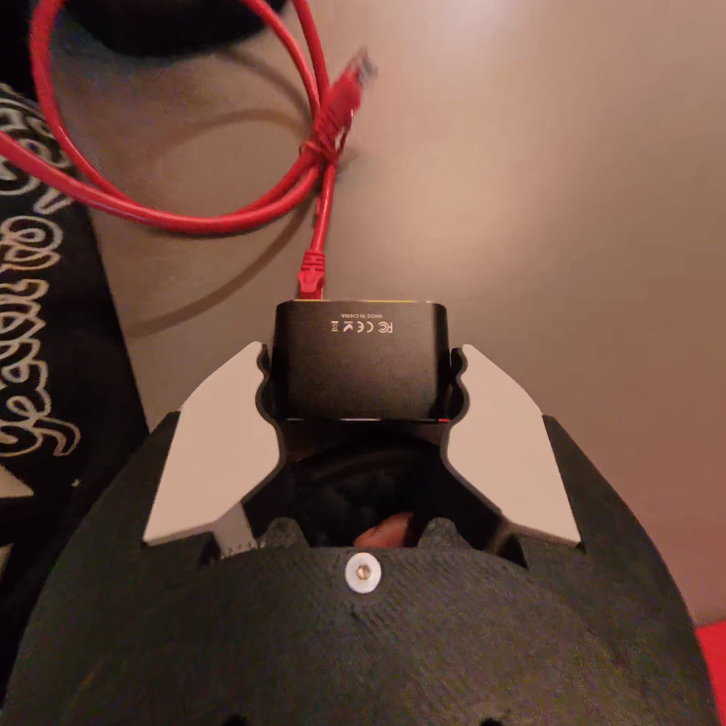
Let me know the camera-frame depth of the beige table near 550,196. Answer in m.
0.17 meters
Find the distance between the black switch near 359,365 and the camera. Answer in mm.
122 millimeters
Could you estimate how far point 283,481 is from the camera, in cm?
7 centimeters
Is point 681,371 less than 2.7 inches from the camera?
no
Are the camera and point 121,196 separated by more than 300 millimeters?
no
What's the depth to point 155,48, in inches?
6 inches
